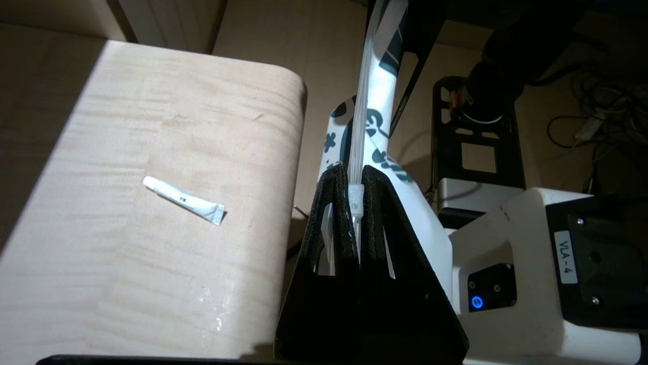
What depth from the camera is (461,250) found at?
428 millimetres

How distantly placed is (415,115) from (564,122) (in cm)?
68.2

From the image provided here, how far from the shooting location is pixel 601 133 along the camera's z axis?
1375mm

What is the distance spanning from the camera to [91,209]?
274 millimetres

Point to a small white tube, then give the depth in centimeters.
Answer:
(183, 201), 27.4 centimeters

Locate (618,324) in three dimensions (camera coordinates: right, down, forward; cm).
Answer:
(19.6, 8.8, 22.1)

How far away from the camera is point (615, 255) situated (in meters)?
0.244

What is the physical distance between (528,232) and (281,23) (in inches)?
53.30

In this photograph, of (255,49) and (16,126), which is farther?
(255,49)

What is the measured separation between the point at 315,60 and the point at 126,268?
1211 mm

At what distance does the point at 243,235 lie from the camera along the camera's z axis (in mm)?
283

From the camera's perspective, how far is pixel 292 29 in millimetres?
1366

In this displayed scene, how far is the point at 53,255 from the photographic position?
25.7 cm

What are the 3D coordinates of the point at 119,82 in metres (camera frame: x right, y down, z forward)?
(-0.204, -0.107, 0.326)

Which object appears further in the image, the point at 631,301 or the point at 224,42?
the point at 224,42

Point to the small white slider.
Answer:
(356, 197)

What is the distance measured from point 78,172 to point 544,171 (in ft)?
4.844

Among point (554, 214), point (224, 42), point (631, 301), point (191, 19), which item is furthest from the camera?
point (224, 42)

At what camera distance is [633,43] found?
1.367 metres
